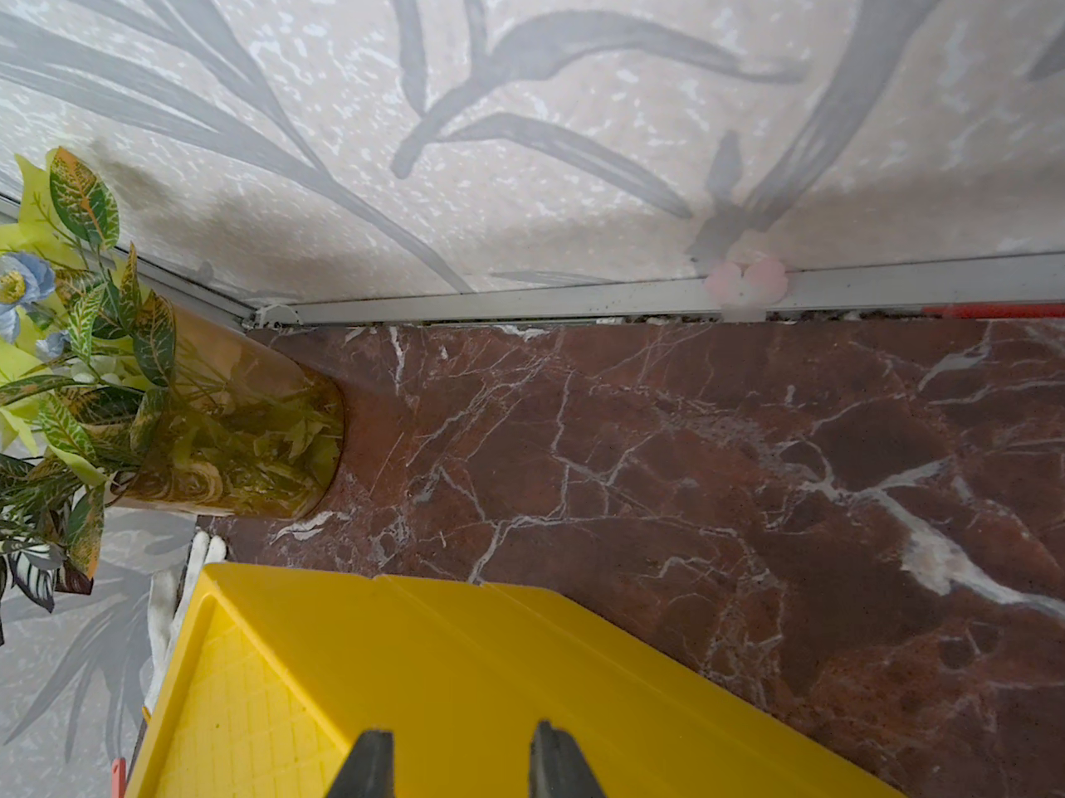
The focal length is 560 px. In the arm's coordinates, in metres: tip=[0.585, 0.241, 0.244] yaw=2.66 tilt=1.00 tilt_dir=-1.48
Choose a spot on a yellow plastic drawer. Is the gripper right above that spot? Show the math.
Yellow plastic drawer: at (690, 744)
Where the gripper would land: (782, 679)
Gap right in the picture ≈ -0.009 m
Gap up in the picture ≈ -0.015 m
Picture right, in the arm's axes = (cos(yaw), sin(yaw)) = (cos(2.66), sin(2.66)) = (-0.886, 0.463)
Picture up, in the arm's axes = (-sin(yaw), cos(yaw)) = (-0.463, -0.886)
Move = gap right × picture right + gap up × picture up = -0.009 × (-0.886, 0.463) + (-0.015) × (-0.463, -0.886) = (0.015, 0.009) m
Target = tip + move = (0.585, 0.241) + (0.015, 0.009) = (0.600, 0.250) m
Length of the move = √(0.015² + 0.009²) = 0.017 m
Lined up (within 0.02 m)? 0.017 < 0.02, so yes
